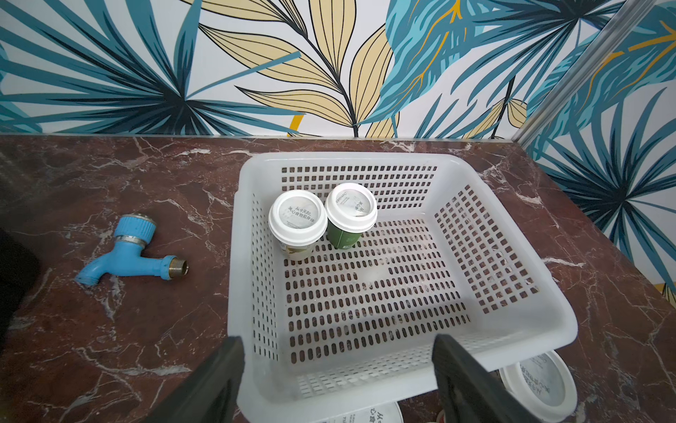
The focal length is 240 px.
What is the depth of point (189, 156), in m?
0.420
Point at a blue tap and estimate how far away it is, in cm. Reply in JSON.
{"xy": [128, 256], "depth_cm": 28.1}
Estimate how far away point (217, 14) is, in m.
0.354
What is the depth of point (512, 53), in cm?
52.5
